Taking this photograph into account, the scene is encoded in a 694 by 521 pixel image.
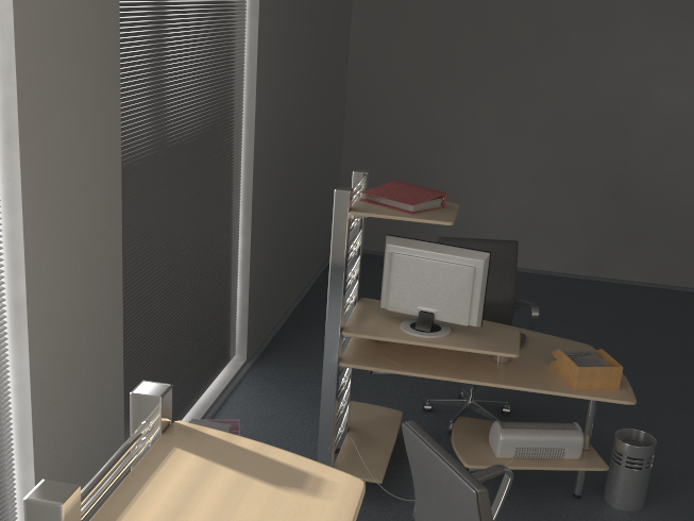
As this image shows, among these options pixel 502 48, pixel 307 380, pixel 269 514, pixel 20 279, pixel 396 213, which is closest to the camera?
pixel 269 514

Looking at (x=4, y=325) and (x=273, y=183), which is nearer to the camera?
(x=4, y=325)

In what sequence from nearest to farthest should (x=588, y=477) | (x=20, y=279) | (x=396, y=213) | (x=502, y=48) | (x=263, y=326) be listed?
(x=20, y=279) → (x=396, y=213) → (x=588, y=477) → (x=263, y=326) → (x=502, y=48)

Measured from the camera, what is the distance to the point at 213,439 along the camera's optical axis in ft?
6.78

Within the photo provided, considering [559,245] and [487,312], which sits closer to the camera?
[487,312]

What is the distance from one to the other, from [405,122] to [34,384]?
590 centimetres

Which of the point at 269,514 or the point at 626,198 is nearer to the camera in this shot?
the point at 269,514

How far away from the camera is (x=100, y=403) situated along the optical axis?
3.89 m

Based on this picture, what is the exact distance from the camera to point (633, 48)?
8.19m

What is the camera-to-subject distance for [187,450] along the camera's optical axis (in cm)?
201

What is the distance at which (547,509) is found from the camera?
15.4 feet

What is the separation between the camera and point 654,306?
26.6ft

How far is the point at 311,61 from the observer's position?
7.15 m

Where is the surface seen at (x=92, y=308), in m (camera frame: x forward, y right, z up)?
(3.72, -1.00, -0.19)

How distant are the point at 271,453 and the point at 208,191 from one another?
3.38 meters

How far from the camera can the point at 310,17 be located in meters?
6.96

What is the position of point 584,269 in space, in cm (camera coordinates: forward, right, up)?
(876, 221, -9)

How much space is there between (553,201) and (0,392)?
633cm

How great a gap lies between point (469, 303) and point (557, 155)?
4.46 m

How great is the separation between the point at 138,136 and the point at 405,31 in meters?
4.79

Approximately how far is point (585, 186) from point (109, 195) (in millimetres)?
5729

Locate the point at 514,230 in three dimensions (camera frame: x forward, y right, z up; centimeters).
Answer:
(879, 156, 28)

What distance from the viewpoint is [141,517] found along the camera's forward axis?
175 cm
